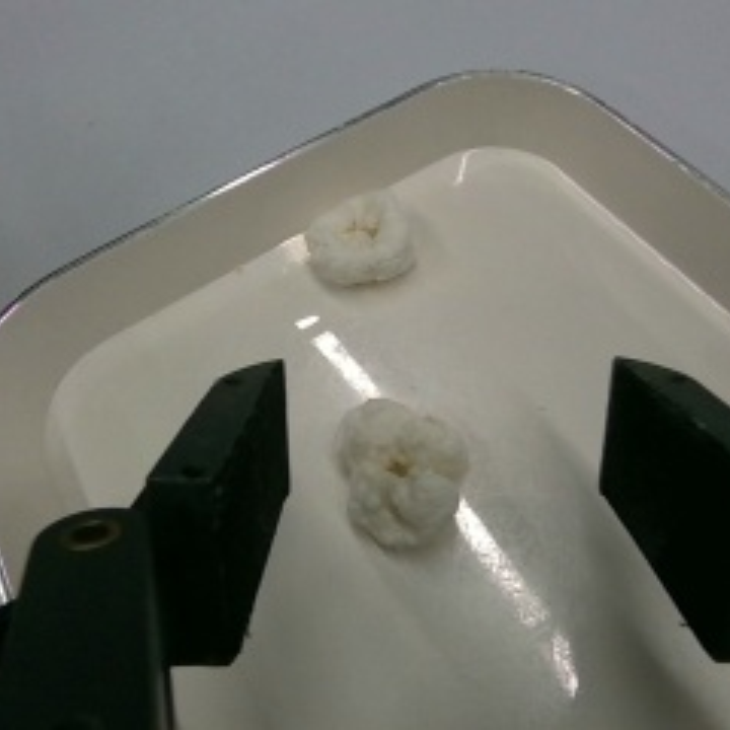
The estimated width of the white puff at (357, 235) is 2.2 cm.
